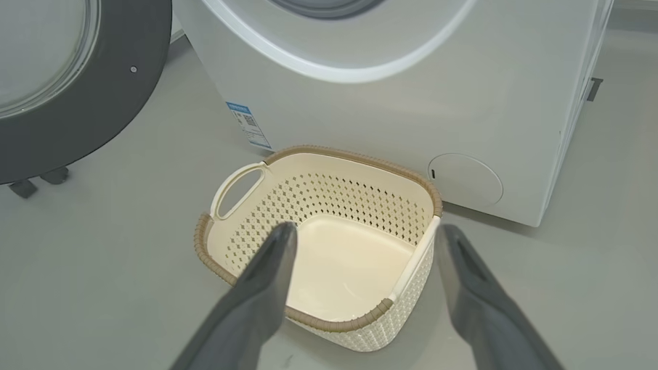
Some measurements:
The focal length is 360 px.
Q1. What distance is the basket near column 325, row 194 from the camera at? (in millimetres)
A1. 594

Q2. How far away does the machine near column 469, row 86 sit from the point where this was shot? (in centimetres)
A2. 40.1

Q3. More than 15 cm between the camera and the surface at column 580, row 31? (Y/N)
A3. Y

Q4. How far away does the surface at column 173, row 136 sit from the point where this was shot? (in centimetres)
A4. 96.3

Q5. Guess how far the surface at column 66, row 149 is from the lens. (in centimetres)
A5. 49.5

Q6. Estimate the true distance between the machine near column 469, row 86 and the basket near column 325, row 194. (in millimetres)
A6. 281

